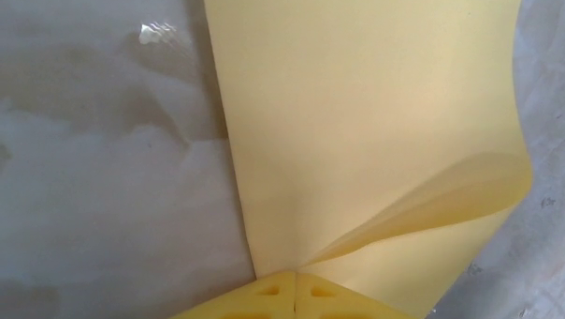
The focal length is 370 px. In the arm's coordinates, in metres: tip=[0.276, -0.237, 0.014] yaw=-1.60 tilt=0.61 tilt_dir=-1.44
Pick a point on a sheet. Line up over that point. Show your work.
Sheet: pixel (374, 87)
Going straight down, the gripper lands at: (293, 287)
Offset right in the picture ≈ 0.024 m
Offset up in the picture ≈ 0.049 m
Picture right, in the arm's axes = (cos(yaw), sin(yaw)) = (cos(-1.60), sin(-1.60)) = (-0.029, -1.000)
Picture up, in the arm's axes = (-sin(yaw), cos(yaw)) = (1.000, -0.029)
Move = offset right × picture right + offset up × picture up = 0.024 × (-0.029, -1.000) + 0.049 × (1.000, -0.029) = (0.048, -0.025) m
Target = tip + move = (0.276, -0.237) + (0.048, -0.025) = (0.324, -0.262) m
Length of the move = √(0.048² + (-0.025)²) = 0.054 m
Lined up before the move (within 0.02 m)? 0.054 ≥ 0.02, so no
